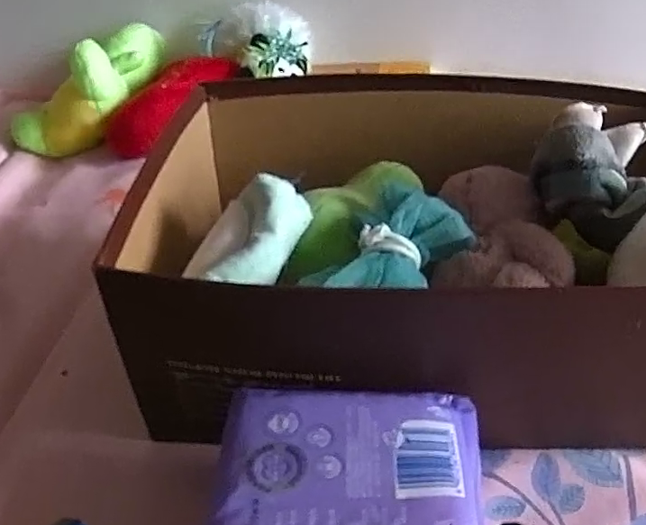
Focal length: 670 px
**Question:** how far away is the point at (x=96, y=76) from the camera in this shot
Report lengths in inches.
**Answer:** Close to 22.3 in.

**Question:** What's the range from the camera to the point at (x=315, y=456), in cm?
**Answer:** 23.3 cm.

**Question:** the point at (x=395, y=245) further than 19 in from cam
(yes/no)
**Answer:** no

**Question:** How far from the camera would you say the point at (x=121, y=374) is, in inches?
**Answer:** About 14.1 in.

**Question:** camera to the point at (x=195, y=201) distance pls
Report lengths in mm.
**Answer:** Approximately 406 mm.

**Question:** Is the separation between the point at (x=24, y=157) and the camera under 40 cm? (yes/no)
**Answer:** no

